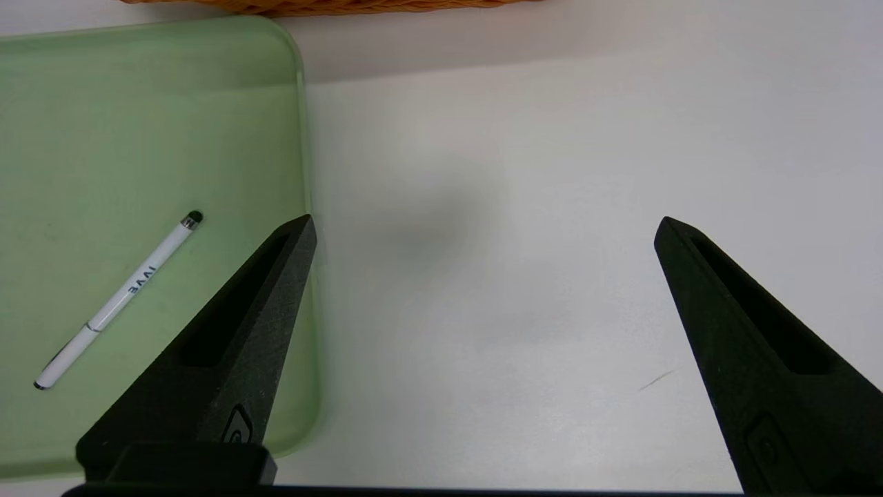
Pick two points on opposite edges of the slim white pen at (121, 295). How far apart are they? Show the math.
Real span ≈ 14.0 cm
Edges: (37, 388), (199, 211)
Apparent span = √((199 - 37)² + (388 - 211)²) = 240 px
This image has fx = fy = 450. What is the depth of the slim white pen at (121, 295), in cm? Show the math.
Distance = focal length · real span / apparent span = 450 · 14.0 / 240 = 26.2 cm
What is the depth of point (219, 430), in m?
0.07
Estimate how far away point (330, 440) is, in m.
0.27
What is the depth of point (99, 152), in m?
0.28
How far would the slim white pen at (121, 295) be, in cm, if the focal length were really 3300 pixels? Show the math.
Distance = focal length · real span / apparent span = 3300 · 14.0 / 240 = 192.5 cm
